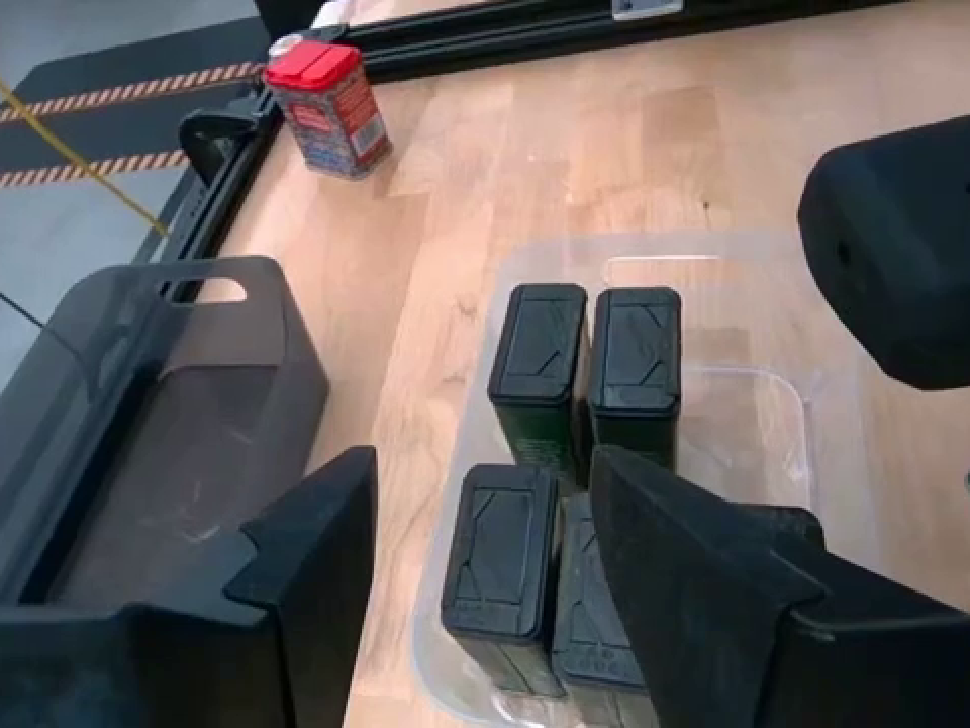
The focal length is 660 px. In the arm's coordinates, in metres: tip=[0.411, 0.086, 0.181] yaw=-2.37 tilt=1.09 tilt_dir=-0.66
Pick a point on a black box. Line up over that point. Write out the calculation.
Black box: pixel (502, 569)
Going straight down, the gripper lands at: (549, 668)
Offset right in the image ≈ -0.011 m
Offset up in the image ≈ 0.029 m
Image right, in the arm's axes = (cos(yaw), sin(yaw)) = (cos(-2.37), sin(-2.37)) = (-0.717, -0.697)
Image up, in the arm's axes = (-sin(yaw), cos(yaw)) = (0.697, -0.717)
Move = offset right * image right + offset up * image up = -0.011 * (-0.717, -0.697) + 0.029 * (0.697, -0.717) = (0.028, -0.013) m
Target = tip + move = (0.411, 0.086) + (0.028, -0.013) = (0.439, 0.073) m
Length of the move = sqrt(0.028^2 + (-0.013)^2) = 0.031 m
Lined up already (within 0.02 m)? 0.031 >= 0.02, so no
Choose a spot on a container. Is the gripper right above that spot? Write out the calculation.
Container: pixel (770, 433)
Going straight down, the gripper lands at: (549, 668)
Offset right in the image ≈ 0.104 m
Offset up in the image ≈ 0.114 m
Image right, in the arm's axes = (cos(yaw), sin(yaw)) = (cos(-2.37), sin(-2.37)) = (-0.717, -0.697)
Image up, in the arm's axes = (-sin(yaw), cos(yaw)) = (0.697, -0.717)
Move = offset right * image right + offset up * image up = 0.104 * (-0.717, -0.697) + 0.114 * (0.697, -0.717) = (0.005, -0.154) m
Target = tip + move = (0.411, 0.086) + (0.005, -0.154) = (0.416, -0.068) m
Length of the move = sqrt(0.005^2 + (-0.154)^2) = 0.154 m
Lined up (within 0.02 m)? 0.154 >= 0.02, so no
